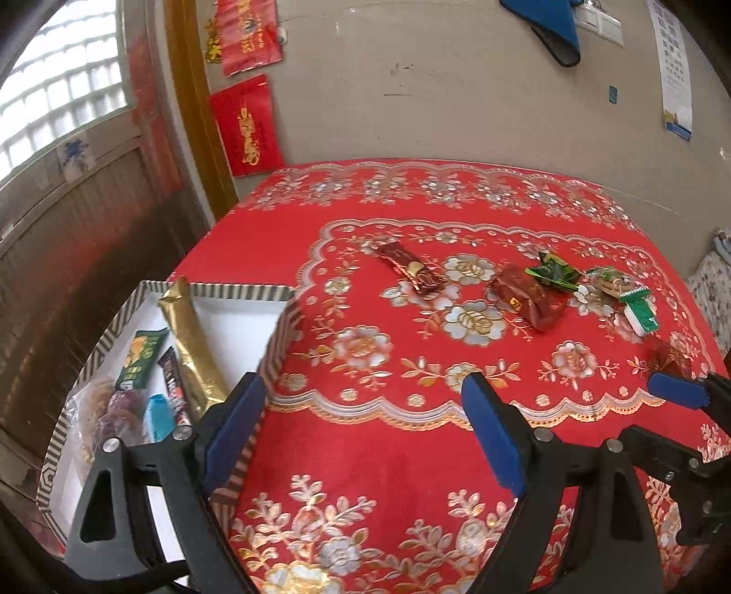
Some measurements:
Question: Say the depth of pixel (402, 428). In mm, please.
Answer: Close to 179 millimetres.

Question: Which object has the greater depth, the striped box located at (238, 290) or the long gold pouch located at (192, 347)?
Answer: The striped box lies farther out.

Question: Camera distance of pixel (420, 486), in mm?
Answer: Pixel (420, 486) sits about 149 millimetres away.

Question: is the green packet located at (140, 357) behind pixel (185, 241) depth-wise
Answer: No.

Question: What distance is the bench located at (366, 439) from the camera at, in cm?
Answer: About 17.6 centimetres from the camera.

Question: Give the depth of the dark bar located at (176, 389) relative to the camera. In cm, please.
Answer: The dark bar located at (176, 389) sits about 19.4 centimetres away.

